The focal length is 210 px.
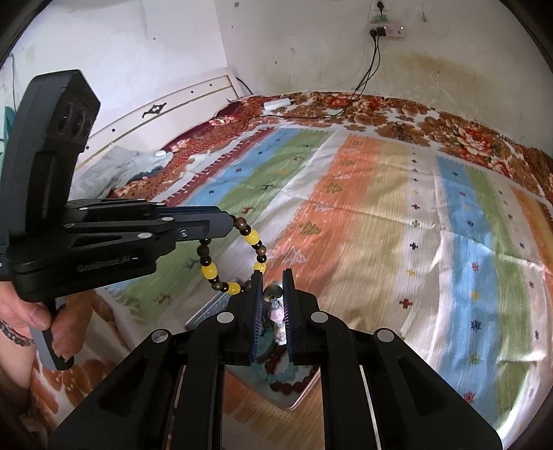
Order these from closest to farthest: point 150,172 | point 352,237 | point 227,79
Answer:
1. point 352,237
2. point 150,172
3. point 227,79

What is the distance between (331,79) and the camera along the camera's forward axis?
892 millimetres

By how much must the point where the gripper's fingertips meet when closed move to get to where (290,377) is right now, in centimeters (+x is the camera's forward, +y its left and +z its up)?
(7.5, -1.7, -14.0)

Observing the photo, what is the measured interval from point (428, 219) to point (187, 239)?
1.406 ft

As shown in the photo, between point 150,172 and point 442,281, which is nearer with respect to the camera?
point 442,281

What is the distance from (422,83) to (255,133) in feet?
2.766

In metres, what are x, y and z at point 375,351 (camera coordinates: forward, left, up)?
(0.060, -0.036, -0.044)

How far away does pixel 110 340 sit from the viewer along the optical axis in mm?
160

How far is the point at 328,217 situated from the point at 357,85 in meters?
0.885

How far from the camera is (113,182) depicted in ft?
1.965

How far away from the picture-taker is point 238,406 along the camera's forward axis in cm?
17.3

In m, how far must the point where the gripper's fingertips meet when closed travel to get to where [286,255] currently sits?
0.222

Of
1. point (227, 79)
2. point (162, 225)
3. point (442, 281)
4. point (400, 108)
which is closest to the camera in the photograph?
point (162, 225)

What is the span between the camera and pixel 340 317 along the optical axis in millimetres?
257

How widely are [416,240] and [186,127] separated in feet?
3.635

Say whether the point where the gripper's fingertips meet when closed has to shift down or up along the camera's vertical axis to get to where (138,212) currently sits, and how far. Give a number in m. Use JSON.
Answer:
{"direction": "up", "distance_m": 0.047}

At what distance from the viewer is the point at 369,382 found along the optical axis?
2.22 inches

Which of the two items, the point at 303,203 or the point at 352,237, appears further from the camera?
the point at 303,203

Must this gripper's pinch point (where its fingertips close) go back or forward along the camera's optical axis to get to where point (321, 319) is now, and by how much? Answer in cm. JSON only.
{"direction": "back", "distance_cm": 5.3}

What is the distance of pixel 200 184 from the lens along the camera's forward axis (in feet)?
1.858

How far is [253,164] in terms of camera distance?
1.983 ft

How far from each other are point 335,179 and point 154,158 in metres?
0.686

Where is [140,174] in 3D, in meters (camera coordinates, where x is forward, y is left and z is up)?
(0.653, 0.500, 0.193)

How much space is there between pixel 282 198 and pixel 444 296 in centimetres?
37.3

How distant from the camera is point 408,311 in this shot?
23.5cm

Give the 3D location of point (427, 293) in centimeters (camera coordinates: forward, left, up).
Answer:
(24.7, -22.7, -10.0)
